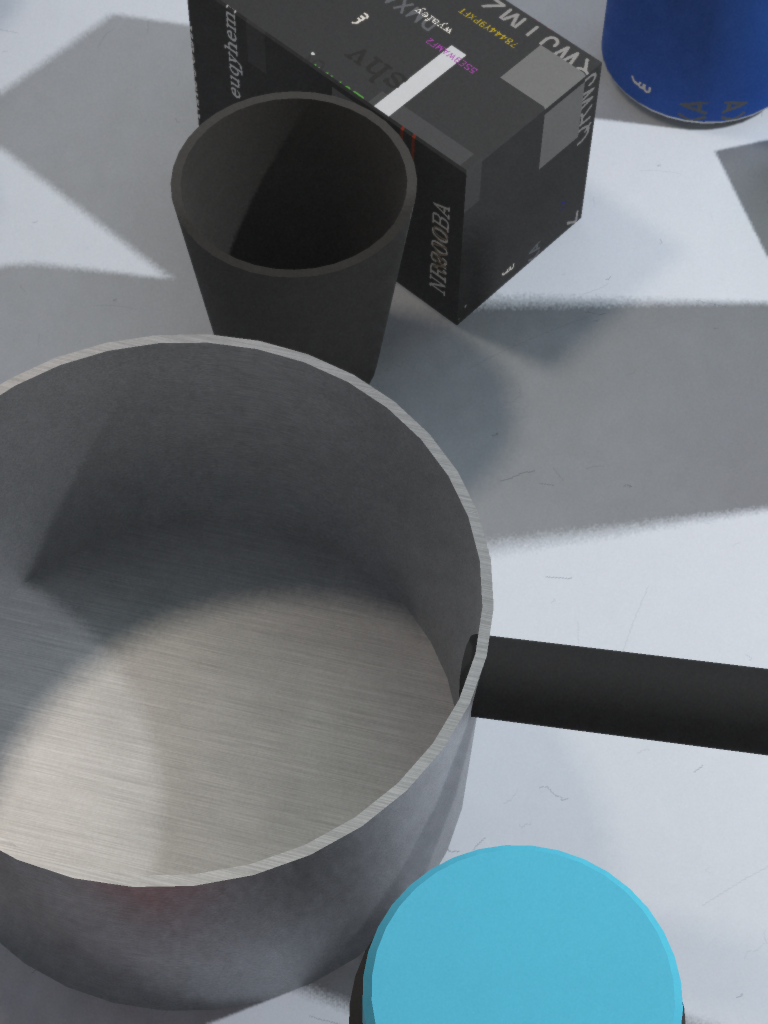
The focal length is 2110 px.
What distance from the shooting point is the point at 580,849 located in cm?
62.4

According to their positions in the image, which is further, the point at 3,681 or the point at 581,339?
the point at 581,339

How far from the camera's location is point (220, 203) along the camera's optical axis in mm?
682

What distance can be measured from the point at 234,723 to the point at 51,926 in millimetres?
105

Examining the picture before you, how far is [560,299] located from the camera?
0.74 metres

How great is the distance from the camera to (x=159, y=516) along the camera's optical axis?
2.215ft

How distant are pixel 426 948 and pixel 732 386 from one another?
0.992 ft

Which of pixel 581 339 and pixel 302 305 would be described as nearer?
pixel 302 305

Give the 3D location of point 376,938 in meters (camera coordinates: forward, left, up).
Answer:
(0.474, 0.002, -0.096)

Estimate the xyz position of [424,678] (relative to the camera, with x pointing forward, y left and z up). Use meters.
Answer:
(0.650, -0.012, -0.051)

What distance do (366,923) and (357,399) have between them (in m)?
0.15

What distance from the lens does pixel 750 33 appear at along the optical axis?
29.13 inches

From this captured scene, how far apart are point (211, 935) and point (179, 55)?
1.246ft

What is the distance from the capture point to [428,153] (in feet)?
2.20

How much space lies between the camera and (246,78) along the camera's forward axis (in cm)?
72.2

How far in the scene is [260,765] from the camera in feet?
2.08

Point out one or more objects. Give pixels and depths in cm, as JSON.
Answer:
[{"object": "box", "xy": [449, 104], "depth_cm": 67.8}]

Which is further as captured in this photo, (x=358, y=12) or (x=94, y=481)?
(x=358, y=12)
